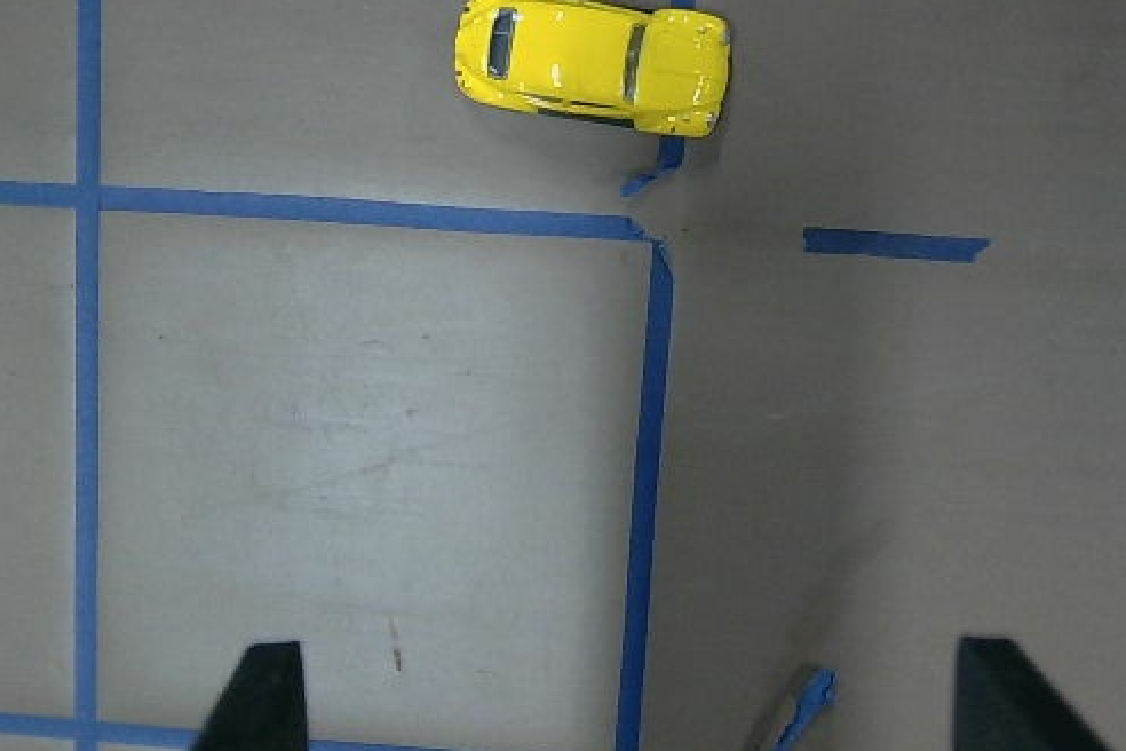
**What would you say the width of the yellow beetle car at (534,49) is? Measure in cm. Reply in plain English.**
Close to 4.3 centimeters.

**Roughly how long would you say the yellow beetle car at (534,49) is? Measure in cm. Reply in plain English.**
Roughly 10.6 centimeters at its longest.

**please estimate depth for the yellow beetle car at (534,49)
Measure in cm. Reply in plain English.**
About 39.2 centimeters from the camera.

